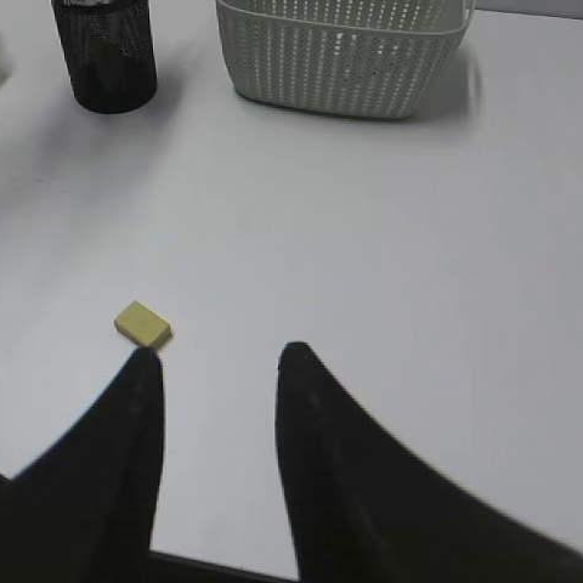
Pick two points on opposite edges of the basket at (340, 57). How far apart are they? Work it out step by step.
True size ~ 18.2 cm
Edge pixels: (225, 58), (448, 58)
Size in the image = 448 - 225 = 223 px
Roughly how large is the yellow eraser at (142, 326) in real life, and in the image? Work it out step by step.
True size ~ 3.4 cm
Edge pixels: (122, 312), (164, 342)
Size in the image = sqrt((164 - 122)**2 + (342 - 312)**2) = 52 px
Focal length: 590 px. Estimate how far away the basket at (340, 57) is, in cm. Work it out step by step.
Depth = focal length * true size / size in the image = 590 * 18.2 / 223 = 48.2 cm
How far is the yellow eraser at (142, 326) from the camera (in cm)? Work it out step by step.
Depth = focal length * true size / size in the image = 590 * 3.4 / 52 = 38.6 cm
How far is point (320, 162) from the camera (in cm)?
49.3
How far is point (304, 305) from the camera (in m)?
0.403
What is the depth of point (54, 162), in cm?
49.4
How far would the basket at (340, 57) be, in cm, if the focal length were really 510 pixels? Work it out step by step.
Depth = focal length * true size / size in the image = 510 * 18.2 / 223 = 41.6 cm
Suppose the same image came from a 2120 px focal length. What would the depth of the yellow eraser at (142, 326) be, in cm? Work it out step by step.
Depth = focal length * true size / size in the image = 2120 * 3.4 / 52 = 138.6 cm
